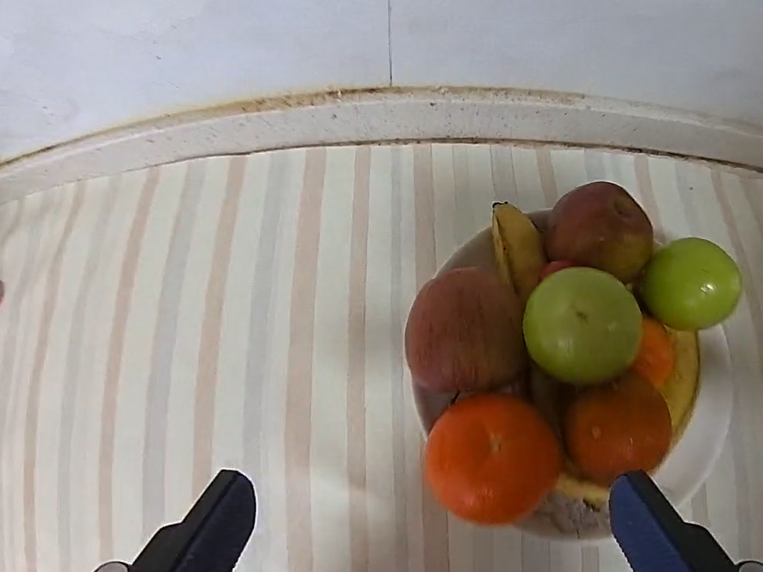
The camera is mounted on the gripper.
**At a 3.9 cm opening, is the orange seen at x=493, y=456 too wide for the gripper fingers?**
Yes

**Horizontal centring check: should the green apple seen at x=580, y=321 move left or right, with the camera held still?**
left

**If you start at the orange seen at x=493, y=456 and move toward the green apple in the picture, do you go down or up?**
up

